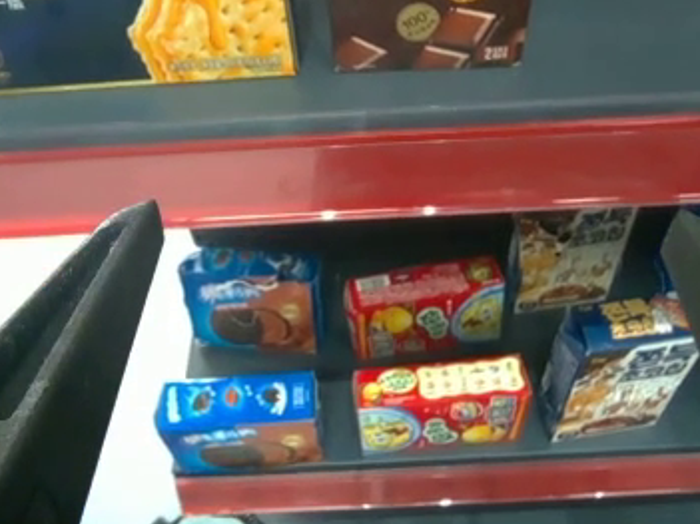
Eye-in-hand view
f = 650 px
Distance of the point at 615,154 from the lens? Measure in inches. 11.1
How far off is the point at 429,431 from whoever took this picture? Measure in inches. 21.6
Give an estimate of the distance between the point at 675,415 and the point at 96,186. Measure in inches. 20.7
